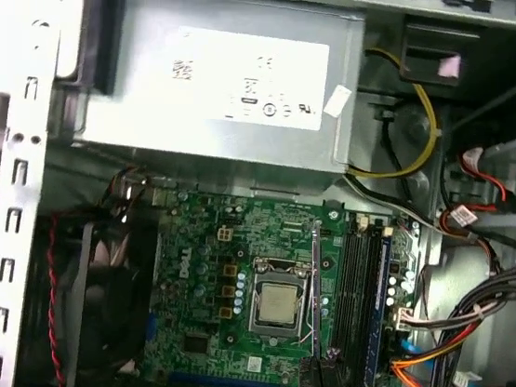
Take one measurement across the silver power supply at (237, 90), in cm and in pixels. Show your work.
Physical size ~ 11.6 cm
Edge pixels: (117, 76), (354, 105)
Apparent size = sqrt((354 - 117)**2 + (105 - 76)**2) = 239 px
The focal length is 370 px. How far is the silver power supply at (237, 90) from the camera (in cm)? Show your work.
Distance from the camera = focal length * physical size / apparent size = 370 * 11.6 / 239 = 18.0 cm
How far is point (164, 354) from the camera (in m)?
0.321
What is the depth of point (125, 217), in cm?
26.5
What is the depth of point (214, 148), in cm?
18.0
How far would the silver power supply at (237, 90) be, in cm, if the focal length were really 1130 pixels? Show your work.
Distance from the camera = focal length * physical size / apparent size = 1130 * 11.6 / 239 = 54.8 cm
